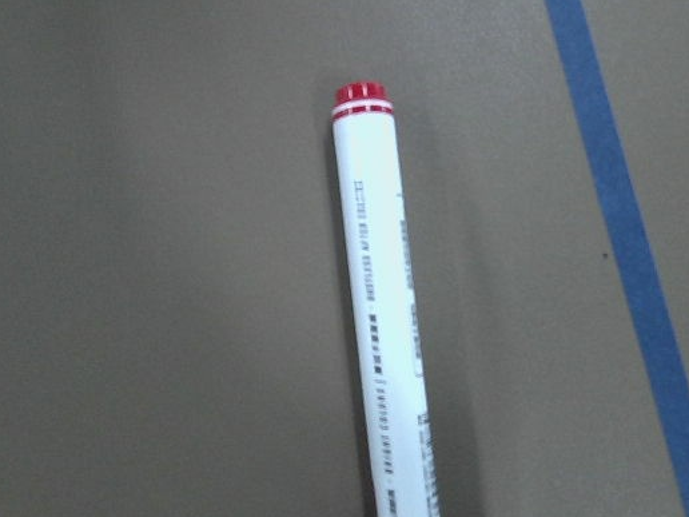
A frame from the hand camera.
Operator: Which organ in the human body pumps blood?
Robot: The heart.
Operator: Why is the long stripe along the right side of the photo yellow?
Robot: The stripe on the right isn't yellow, it's blue.
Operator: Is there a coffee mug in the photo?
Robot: No, there isn't.
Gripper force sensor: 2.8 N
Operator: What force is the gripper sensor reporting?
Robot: The gripper force sensor reads 2.8 N.
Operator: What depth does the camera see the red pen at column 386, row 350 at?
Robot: It's roughly 13.8 centimetres from the lens.
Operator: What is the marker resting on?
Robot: The marker is lying on a plain brownish-grey surface.
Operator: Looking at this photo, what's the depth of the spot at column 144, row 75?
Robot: The camera is 15.9 centimetres from the spot at column 144, row 75.
